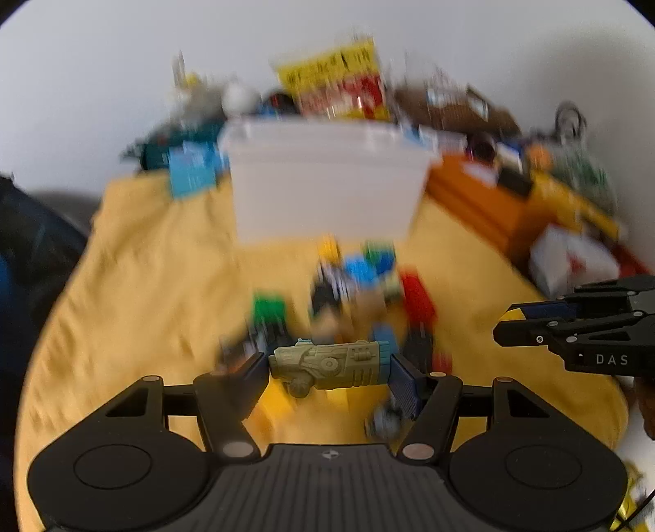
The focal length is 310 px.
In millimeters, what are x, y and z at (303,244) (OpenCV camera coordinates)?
(-30, -60, 394)

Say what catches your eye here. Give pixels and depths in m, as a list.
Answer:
- olive-green toy vehicle [327, 366]: 0.140 m
- yellow-red packet [339, 81]: 0.607 m
- translucent white bin [327, 184]: 0.347 m
- orange box [483, 204]: 0.467 m
- yellow cloth [143, 287]: 0.308 m

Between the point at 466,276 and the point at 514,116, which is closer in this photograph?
the point at 466,276

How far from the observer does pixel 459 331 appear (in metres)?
0.312

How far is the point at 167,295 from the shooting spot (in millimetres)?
301

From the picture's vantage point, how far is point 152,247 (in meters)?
0.370

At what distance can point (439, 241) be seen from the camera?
0.447 metres

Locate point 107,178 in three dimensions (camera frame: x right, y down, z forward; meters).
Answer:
(-0.652, -0.336, 0.692)

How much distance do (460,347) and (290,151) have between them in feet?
0.900

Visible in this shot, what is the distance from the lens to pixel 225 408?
7.7cm

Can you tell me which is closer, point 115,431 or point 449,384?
point 115,431

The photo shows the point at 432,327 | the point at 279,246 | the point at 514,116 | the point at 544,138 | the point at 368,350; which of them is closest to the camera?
the point at 368,350

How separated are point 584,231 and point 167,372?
25.57 inches

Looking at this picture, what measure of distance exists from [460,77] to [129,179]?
0.993m

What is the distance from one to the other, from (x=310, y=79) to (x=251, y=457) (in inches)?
31.58

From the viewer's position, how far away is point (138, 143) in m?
0.637

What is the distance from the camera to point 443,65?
71.6cm

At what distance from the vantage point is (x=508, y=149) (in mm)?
512
